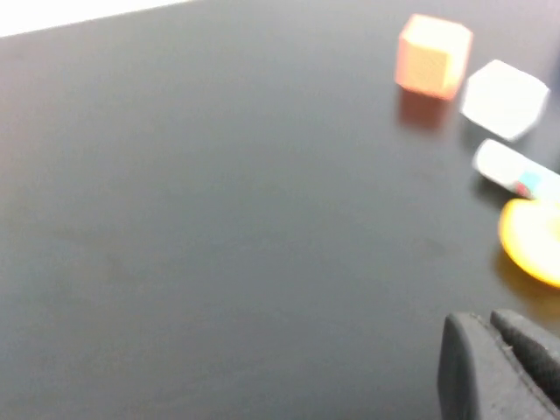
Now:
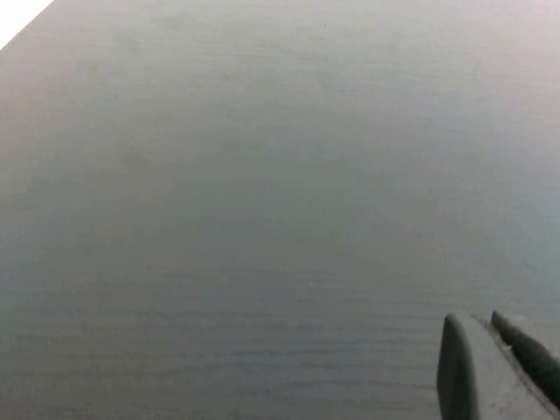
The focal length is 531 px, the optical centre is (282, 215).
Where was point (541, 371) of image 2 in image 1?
on the gripper
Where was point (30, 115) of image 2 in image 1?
out of view
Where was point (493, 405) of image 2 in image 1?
on the gripper
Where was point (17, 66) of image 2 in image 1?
out of view
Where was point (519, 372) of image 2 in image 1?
on the gripper
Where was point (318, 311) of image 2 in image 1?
out of view
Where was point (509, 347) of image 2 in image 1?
on the gripper
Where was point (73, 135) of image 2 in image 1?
out of view
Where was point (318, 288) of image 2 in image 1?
out of view
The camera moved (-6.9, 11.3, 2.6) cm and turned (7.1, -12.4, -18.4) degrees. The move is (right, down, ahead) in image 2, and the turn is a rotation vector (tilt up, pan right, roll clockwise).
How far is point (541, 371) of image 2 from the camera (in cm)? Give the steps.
Match in image 1: it moves with the camera, so can't triangulate
Depth ~ 8.5 cm
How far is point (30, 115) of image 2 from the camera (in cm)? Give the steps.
Match in image 1: out of view, so can't triangulate
Depth ~ 24.3 cm
